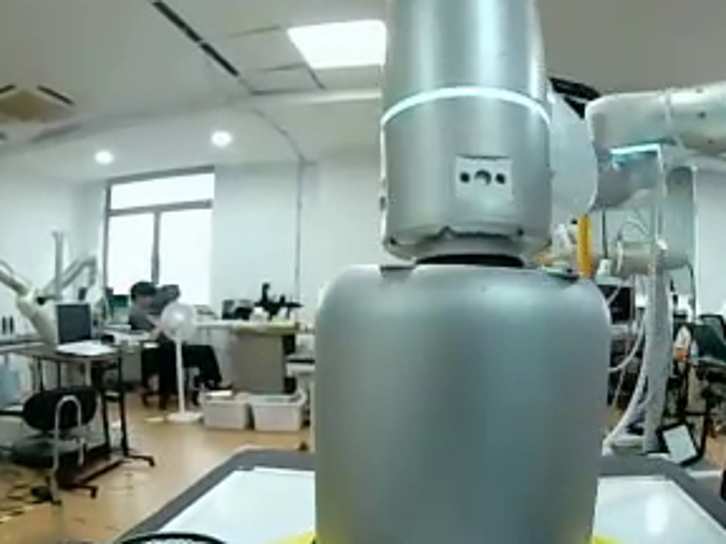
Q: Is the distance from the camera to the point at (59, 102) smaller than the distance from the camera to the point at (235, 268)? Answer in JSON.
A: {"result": true}
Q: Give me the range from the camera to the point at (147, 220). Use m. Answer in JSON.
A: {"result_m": 6.03}
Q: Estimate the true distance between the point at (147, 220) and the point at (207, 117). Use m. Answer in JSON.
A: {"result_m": 2.21}
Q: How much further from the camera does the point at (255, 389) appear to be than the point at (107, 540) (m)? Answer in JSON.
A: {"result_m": 2.38}
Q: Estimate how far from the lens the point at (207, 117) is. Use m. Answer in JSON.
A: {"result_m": 4.33}
